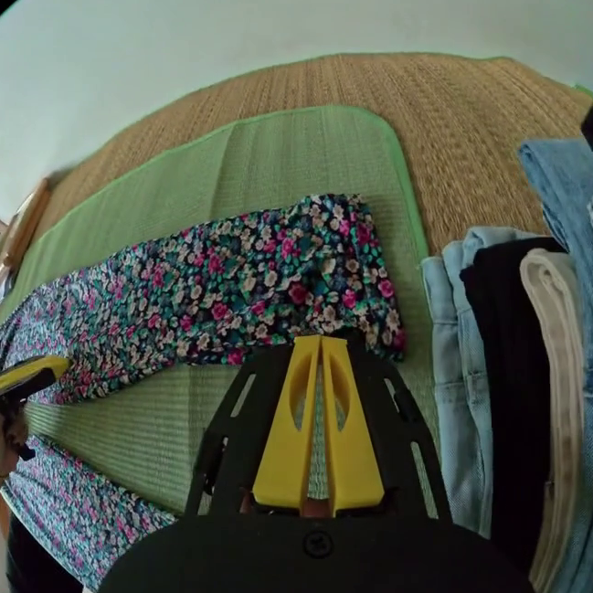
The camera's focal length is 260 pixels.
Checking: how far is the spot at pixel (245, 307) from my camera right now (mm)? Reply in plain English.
The spot at pixel (245, 307) appears at a camera distance of 180 mm.
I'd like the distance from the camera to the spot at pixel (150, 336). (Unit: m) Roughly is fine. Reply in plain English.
The distance between the lens and the spot at pixel (150, 336) is 0.20 m.
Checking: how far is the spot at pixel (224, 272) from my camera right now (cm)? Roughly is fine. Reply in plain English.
The spot at pixel (224, 272) lies at roughly 20 cm from the camera.
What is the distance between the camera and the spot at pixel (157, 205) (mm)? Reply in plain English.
The range from the camera to the spot at pixel (157, 205) is 271 mm.
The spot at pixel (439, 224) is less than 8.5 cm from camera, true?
no
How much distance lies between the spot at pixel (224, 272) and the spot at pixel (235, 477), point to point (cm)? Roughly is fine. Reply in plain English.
The Euclidean distance from the spot at pixel (224, 272) to the spot at pixel (235, 477) measures 16 cm.
